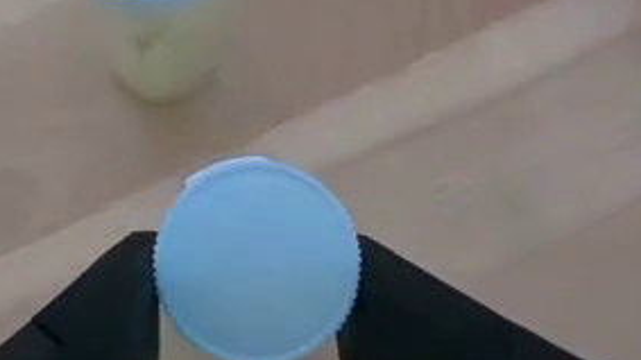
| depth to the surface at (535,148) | 16.5 cm. |
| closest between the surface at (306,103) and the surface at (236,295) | The surface at (236,295). |
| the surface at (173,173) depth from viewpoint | 15.2 cm. |
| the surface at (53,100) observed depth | 15.0 cm. |
